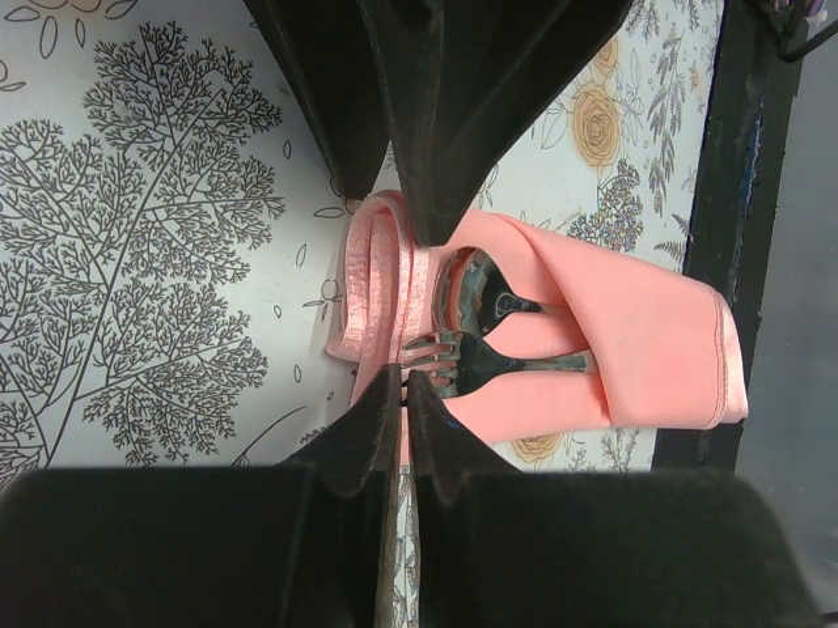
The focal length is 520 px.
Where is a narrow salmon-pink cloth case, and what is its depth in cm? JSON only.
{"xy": [659, 330], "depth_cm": 25.1}
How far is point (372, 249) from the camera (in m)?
0.17
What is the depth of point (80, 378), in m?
0.13
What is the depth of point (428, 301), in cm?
17.0
